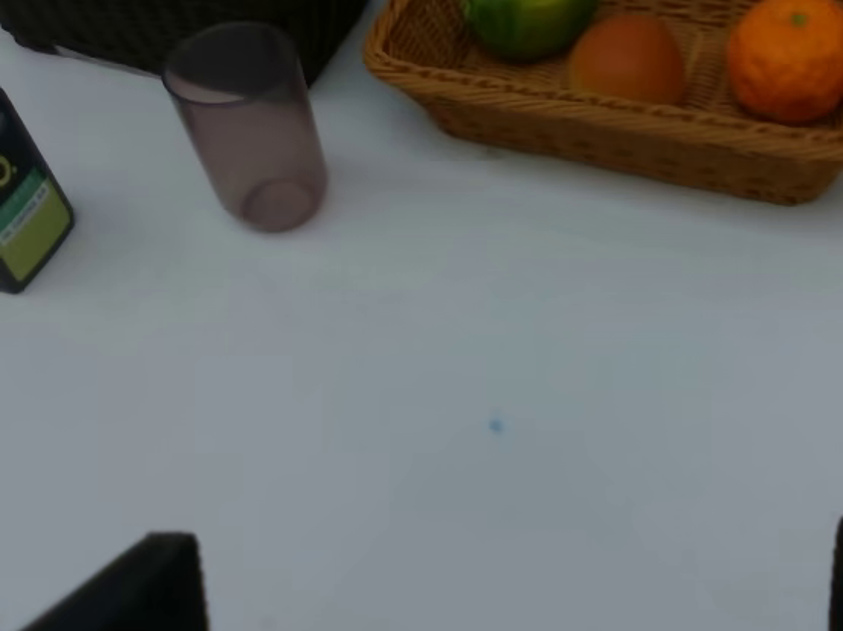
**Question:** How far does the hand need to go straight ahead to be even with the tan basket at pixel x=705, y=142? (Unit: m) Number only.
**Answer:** 0.381

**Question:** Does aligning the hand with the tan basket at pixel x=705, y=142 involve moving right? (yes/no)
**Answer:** yes

